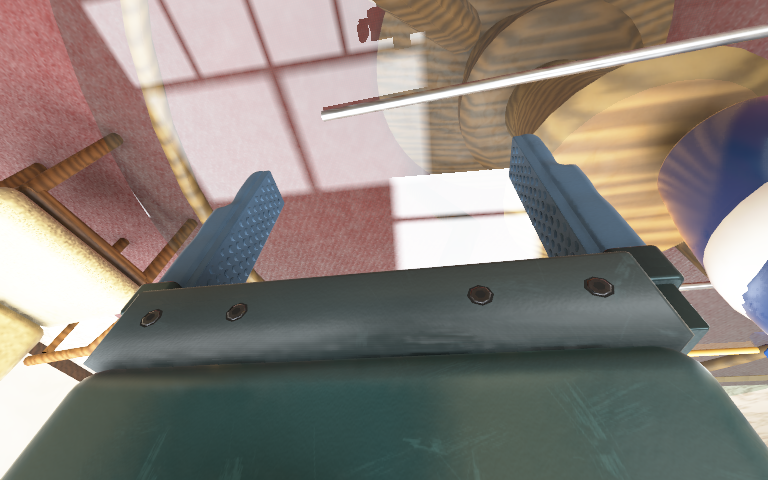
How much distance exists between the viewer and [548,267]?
0.203 feet

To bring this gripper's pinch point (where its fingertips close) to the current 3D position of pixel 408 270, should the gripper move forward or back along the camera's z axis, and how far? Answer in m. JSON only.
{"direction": "back", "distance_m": 0.082}

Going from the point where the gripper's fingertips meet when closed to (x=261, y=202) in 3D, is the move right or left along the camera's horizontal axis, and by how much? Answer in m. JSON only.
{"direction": "left", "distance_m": 0.056}

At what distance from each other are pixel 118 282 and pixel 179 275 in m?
1.277

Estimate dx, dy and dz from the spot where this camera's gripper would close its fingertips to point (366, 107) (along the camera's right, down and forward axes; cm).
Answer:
(-2.1, -11.3, 19.4)

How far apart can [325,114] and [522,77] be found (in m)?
0.209

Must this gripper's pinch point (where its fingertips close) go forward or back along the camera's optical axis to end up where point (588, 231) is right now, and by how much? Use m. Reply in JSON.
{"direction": "back", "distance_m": 0.065}

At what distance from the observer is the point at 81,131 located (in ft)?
3.885

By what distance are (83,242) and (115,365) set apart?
130.3 cm

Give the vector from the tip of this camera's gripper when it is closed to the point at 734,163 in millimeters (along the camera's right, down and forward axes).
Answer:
(311, -36, 131)

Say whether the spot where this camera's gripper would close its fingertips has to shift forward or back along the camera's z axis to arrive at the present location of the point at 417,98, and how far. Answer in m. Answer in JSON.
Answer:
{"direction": "forward", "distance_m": 0.185}

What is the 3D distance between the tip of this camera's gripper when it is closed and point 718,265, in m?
0.331

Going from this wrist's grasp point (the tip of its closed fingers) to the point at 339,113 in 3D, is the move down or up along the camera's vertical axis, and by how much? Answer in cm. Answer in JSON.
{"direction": "up", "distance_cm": 10.9}

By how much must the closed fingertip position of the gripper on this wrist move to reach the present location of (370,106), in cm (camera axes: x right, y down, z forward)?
(-1.6, -11.4, 19.4)

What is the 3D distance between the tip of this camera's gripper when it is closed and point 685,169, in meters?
0.364

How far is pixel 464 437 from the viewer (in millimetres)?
42

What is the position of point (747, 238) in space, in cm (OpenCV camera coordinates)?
(29.3, -0.1, 25.4)

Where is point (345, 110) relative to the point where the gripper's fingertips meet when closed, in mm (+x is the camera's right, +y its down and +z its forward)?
(-44, -111, 198)

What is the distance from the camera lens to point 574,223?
0.089 metres

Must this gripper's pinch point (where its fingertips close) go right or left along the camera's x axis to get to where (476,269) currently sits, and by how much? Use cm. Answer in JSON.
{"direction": "right", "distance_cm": 1.7}
